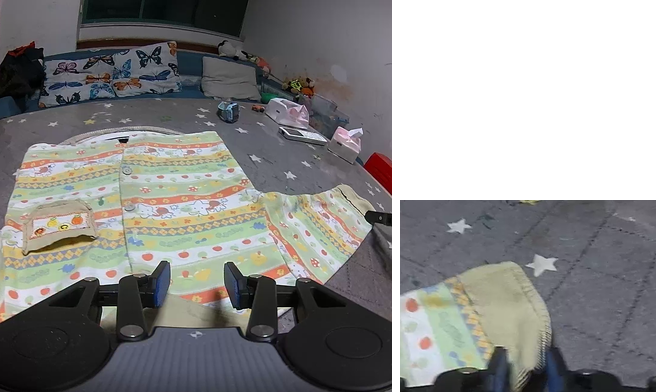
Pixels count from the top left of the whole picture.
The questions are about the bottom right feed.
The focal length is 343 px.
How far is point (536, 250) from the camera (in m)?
0.262
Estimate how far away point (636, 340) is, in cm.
18.6
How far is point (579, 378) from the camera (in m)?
0.100
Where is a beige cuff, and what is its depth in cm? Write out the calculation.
Pixel: (512, 304)
Endpoints: (486, 336), (546, 305)
Span in pixels = sqrt((546 - 486)^2 + (336 - 305)^2) = 68 px
Real span: about 3.9 cm
Depth = focal length * real span / span in pixels = 343 * 3.9 / 68 = 19.7 cm
